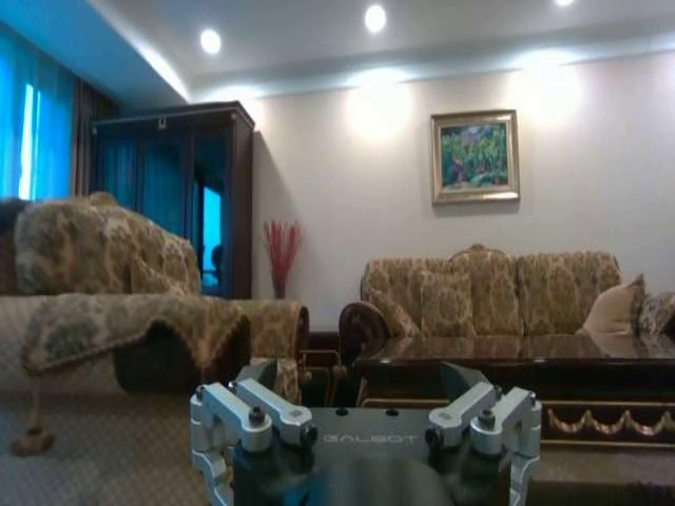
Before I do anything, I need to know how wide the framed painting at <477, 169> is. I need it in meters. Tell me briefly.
0.78 m
